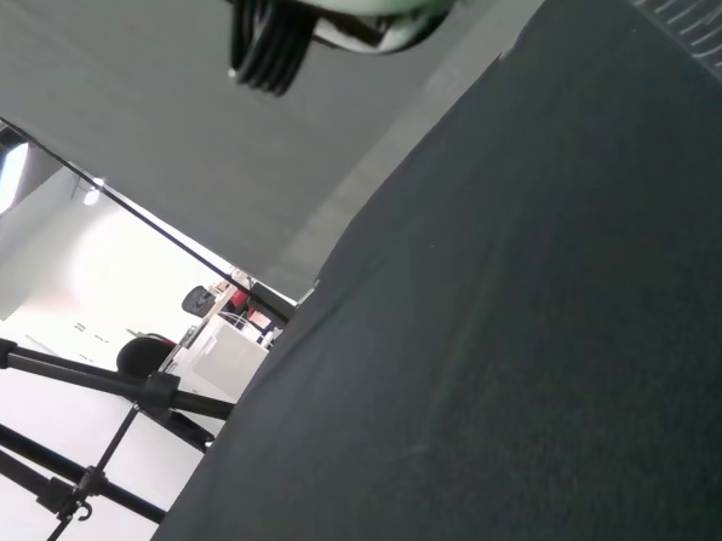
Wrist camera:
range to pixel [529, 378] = 0.21m
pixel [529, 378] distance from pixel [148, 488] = 2.82m
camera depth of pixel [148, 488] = 2.79m
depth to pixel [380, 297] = 0.47m
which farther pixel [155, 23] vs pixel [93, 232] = pixel [93, 232]
